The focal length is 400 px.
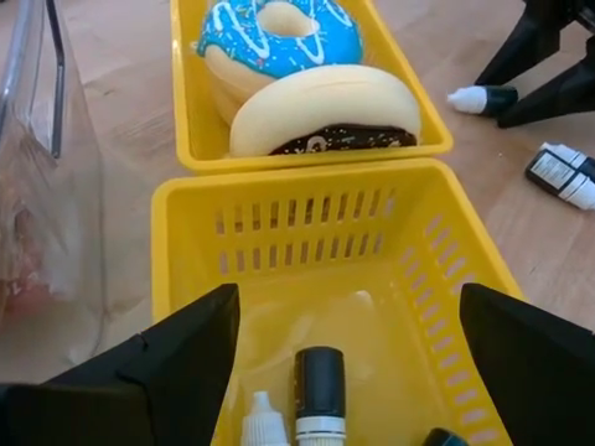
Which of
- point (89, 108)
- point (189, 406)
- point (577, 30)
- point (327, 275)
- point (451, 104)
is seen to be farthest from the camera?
point (577, 30)

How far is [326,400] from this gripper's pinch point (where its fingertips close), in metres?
0.051

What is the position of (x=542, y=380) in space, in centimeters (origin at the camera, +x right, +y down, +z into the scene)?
(4.6, 2.9, 7.2)

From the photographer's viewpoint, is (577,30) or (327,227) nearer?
(327,227)

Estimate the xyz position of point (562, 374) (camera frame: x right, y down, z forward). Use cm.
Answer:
(4.6, 2.6, 6.7)

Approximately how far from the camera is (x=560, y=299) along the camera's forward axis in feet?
0.637

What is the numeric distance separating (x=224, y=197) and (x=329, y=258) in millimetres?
62

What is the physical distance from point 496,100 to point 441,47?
85 mm

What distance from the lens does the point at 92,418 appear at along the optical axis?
0.159 ft

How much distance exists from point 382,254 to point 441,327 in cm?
4.5

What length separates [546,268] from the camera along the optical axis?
204 millimetres

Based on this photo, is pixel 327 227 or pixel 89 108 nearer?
pixel 327 227

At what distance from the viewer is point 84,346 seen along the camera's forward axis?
159mm

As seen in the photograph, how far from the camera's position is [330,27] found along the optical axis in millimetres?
199

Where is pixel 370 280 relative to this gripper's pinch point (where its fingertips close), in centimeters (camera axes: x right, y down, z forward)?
(2.0, 0.7, 7.9)

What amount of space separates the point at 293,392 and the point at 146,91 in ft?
0.652

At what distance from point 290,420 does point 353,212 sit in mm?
85

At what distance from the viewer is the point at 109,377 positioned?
0.198 ft

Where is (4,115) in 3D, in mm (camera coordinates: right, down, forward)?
(-60, -22, 85)

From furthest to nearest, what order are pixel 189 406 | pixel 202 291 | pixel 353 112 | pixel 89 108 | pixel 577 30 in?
1. pixel 577 30
2. pixel 89 108
3. pixel 202 291
4. pixel 353 112
5. pixel 189 406

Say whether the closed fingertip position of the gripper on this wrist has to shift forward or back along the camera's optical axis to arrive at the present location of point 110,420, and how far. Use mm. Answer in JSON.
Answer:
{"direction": "back", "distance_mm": 57}

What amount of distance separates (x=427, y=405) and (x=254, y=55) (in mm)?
166

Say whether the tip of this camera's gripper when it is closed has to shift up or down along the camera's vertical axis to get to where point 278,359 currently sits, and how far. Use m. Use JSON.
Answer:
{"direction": "down", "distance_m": 0.035}

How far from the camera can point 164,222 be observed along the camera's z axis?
13.0cm

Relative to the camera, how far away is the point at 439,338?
161 millimetres

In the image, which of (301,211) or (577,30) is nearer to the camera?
(301,211)

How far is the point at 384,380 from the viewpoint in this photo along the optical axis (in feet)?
0.531
